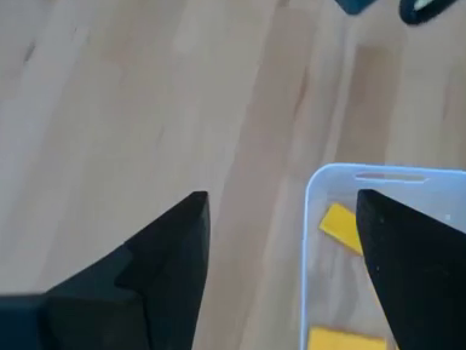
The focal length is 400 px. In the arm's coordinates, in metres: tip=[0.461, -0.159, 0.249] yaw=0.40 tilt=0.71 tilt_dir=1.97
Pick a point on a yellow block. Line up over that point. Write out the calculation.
Yellow block: at (331, 343)
Going straight down, the gripper lands at: (257, 268)
Offset right in the image: about 0.058 m
Offset up in the image: about -0.058 m
Image right, in the arm's axes = (cos(yaw), sin(yaw)) = (cos(0.40), sin(0.40)) = (0.921, 0.389)
Image up, in the arm's axes = (-sin(yaw), cos(yaw)) = (-0.389, 0.921)
Move = offset right * image right + offset up * image up = 0.058 * (0.921, 0.389) + (-0.058) * (-0.389, 0.921) = (0.076, -0.031) m
New position = tip + move = (0.461, -0.159) + (0.076, -0.031) = (0.537, -0.190) m
Distance to move = sqrt(0.076^2 + (-0.031)^2) = 0.082 m
Lined up before the move (within 0.02 m)? 0.082 >= 0.02, so no
